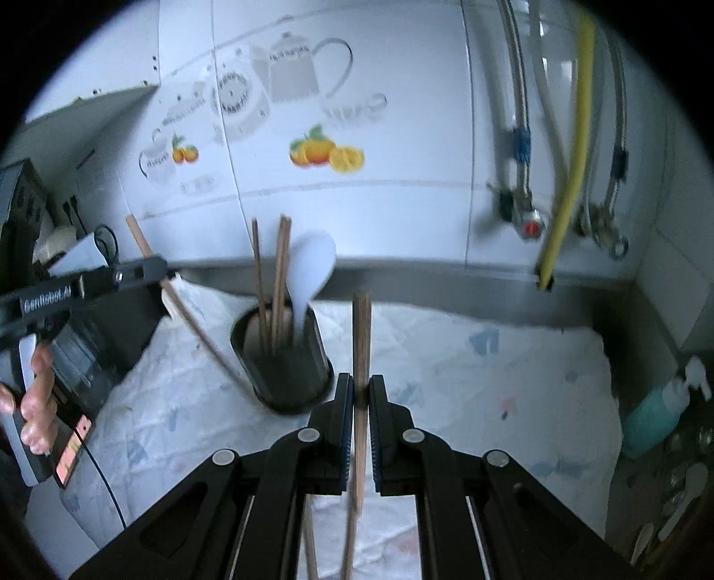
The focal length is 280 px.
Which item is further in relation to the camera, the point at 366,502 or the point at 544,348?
the point at 544,348

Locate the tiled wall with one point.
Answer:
(402, 67)

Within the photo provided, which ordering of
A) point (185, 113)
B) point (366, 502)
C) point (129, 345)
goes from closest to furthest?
1. point (366, 502)
2. point (185, 113)
3. point (129, 345)

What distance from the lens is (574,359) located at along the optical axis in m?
0.31

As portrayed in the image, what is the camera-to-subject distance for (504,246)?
13.03 inches

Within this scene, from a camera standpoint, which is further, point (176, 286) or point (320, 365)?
point (176, 286)

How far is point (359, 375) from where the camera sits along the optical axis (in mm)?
125

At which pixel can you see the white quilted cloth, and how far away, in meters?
(469, 379), 0.334 meters

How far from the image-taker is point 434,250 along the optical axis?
0.36 m

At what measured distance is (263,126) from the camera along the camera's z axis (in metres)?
0.29

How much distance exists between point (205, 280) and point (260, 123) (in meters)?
0.30

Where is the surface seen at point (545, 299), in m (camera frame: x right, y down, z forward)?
(0.272, -0.012, 0.330)

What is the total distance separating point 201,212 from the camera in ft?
1.29

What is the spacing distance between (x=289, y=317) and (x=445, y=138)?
0.951 ft

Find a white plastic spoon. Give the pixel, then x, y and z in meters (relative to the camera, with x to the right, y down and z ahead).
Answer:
[313, 263], at (-0.052, -0.050, 0.307)

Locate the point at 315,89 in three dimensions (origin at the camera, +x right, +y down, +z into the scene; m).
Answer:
(-0.053, -0.265, 0.251)

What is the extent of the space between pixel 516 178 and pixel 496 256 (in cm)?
11.4

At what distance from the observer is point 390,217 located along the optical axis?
345mm

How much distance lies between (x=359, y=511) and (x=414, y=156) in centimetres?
39.9

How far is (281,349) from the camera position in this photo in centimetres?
33.0
